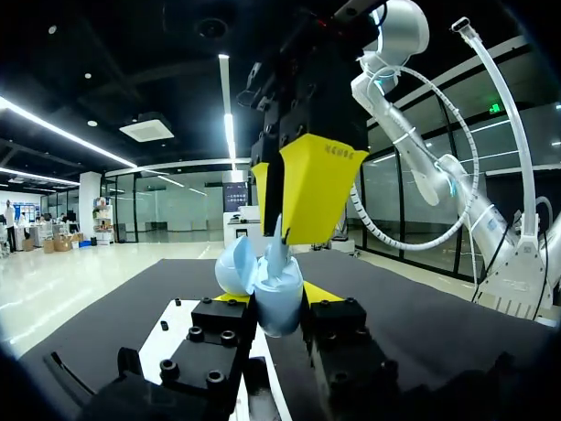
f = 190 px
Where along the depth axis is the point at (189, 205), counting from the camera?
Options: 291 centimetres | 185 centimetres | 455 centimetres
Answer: 455 centimetres
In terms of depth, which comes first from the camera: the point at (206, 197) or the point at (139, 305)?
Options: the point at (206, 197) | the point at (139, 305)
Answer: the point at (139, 305)
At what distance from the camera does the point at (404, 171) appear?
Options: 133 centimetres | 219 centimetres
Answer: 219 centimetres
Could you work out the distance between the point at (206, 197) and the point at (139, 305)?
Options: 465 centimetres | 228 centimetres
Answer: 465 centimetres
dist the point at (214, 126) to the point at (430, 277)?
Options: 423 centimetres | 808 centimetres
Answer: 423 centimetres
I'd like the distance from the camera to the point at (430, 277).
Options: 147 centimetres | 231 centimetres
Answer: 147 centimetres
